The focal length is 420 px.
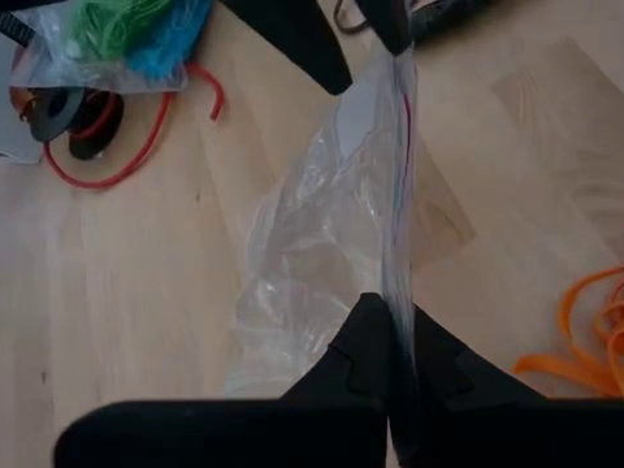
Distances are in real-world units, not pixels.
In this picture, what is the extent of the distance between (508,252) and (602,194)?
4.5 cm

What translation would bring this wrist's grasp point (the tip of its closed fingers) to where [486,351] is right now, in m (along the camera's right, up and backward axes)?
(0.054, -0.030, -0.064)

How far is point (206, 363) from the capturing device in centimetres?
24.8

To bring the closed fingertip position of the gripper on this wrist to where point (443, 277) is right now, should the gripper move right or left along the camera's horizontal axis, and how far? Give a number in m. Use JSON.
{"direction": "right", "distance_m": 0.041}

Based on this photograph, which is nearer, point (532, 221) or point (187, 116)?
point (532, 221)

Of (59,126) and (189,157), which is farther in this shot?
(59,126)

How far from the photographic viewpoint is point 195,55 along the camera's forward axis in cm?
34.0

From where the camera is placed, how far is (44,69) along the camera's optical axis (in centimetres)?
35.4

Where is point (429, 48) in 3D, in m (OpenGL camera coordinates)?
(0.066, 0.104, -0.230)

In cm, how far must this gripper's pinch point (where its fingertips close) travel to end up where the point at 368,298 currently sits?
1.0

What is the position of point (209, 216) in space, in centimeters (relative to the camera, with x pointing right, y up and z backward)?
(-6.5, 1.1, -28.1)

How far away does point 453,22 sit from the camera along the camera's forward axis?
0.221 metres

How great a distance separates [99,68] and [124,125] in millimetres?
46

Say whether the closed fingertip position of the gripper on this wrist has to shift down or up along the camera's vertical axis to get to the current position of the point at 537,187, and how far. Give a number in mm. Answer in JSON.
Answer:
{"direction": "up", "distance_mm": 41}

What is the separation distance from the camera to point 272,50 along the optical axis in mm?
297

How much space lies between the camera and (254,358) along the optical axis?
232 mm

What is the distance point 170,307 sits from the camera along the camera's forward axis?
275mm

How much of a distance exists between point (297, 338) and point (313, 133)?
0.396ft

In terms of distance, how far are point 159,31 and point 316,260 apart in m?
0.225

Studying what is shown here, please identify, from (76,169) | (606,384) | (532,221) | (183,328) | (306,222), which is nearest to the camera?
(606,384)

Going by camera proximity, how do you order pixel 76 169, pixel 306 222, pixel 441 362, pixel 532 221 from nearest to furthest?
pixel 441 362
pixel 532 221
pixel 306 222
pixel 76 169

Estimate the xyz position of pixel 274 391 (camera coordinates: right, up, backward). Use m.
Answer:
(-0.019, -0.081, -0.219)

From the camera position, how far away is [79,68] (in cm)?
33.5

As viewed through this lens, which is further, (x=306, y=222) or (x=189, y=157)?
(x=189, y=157)

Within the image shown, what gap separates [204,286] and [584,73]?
234 millimetres

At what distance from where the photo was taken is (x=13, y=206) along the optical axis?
1.366ft

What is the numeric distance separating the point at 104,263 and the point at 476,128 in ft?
0.893
